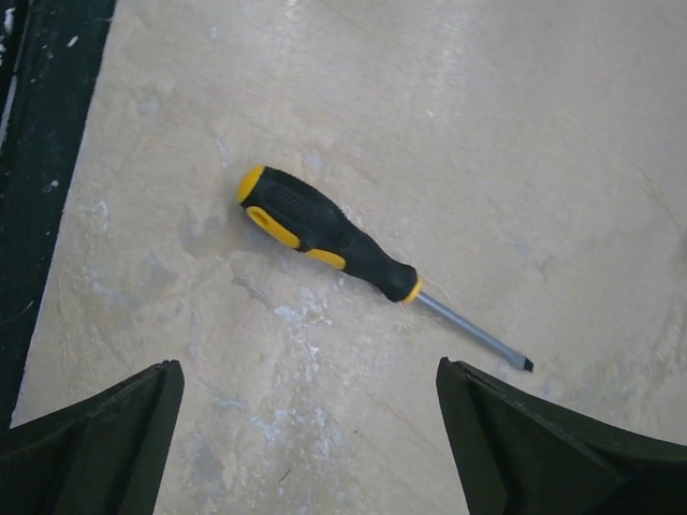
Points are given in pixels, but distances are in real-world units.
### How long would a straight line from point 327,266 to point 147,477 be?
5.8 in

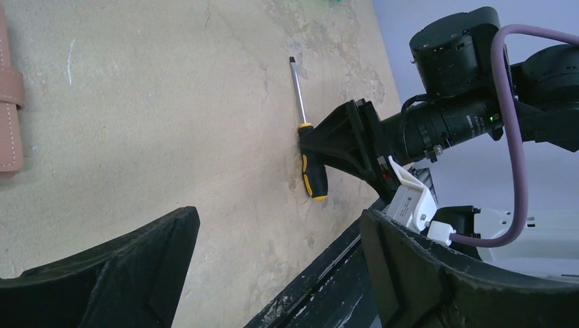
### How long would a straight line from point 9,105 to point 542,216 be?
21.3 in

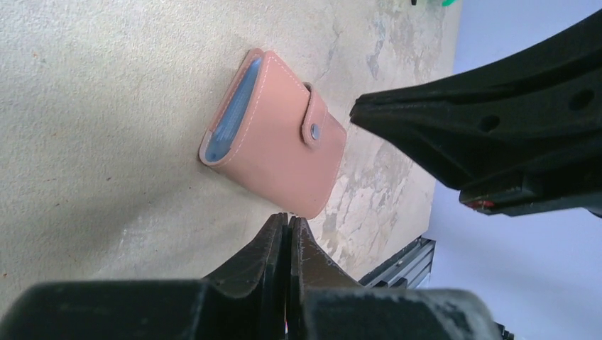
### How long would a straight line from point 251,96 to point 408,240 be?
17.7 in

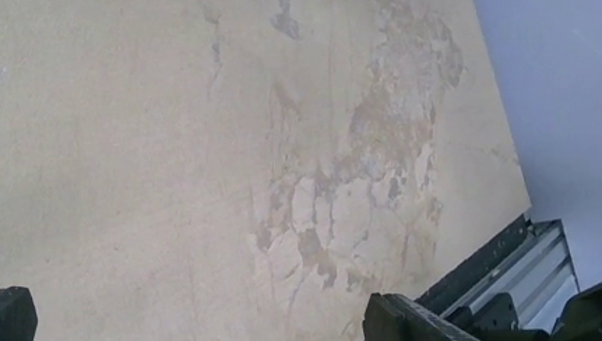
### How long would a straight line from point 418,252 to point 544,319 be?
10.1 in

